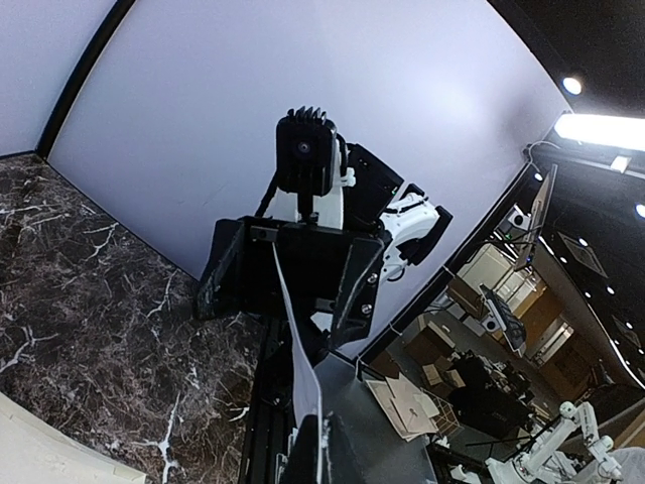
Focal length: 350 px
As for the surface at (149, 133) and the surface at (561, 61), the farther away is the surface at (561, 61).
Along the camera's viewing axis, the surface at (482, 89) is 27.1 in out.
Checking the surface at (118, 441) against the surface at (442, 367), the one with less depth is the surface at (118, 441).
